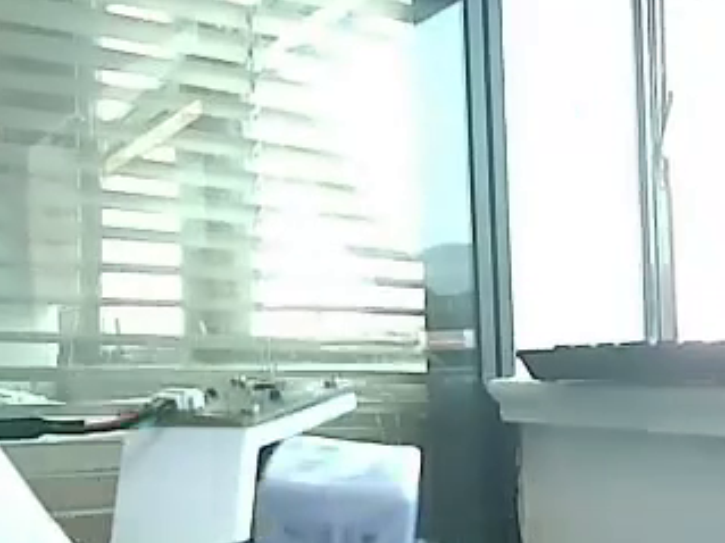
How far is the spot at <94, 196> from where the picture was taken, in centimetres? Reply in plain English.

The depth of the spot at <94, 196> is 69.1cm.

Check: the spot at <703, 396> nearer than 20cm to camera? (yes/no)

no

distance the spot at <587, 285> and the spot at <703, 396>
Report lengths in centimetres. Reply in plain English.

Between the spot at <587, 285> and the spot at <703, 396>, the distance is 27.6cm.

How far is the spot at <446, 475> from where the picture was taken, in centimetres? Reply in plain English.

The spot at <446, 475> has a depth from the camera of 78.8cm.

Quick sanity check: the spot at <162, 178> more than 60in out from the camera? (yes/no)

no

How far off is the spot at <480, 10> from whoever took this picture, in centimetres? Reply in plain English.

Measured from the camera, the spot at <480, 10> is 80.5cm away.

